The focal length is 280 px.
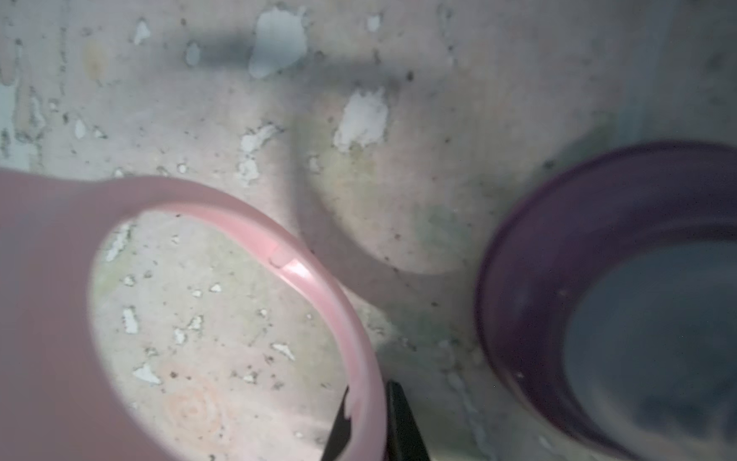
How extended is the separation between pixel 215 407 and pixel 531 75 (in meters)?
0.15

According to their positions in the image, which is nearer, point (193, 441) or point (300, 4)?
point (300, 4)

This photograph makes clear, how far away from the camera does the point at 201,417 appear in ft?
0.40

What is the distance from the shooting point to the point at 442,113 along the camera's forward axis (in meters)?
0.08

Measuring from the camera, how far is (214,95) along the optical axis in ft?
0.31

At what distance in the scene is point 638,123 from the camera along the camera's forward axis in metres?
0.07

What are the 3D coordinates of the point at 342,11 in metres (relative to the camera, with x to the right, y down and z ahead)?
(-0.007, -0.057, 0.080)

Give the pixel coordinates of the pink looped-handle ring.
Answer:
(292, 268)

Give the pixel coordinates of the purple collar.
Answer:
[528,300]

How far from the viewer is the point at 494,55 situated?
7.2 centimetres

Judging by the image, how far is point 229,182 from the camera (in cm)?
9.8

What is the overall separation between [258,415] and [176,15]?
0.14 meters

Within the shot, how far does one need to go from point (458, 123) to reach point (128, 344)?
159 mm

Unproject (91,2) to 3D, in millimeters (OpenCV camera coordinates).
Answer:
(-99, -76, 102)

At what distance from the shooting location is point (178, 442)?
0.13 m

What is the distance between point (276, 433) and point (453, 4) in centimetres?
14.6

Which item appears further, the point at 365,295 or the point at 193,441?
the point at 193,441

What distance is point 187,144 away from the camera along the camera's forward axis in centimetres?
10.0

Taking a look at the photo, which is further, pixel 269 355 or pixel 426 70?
pixel 269 355
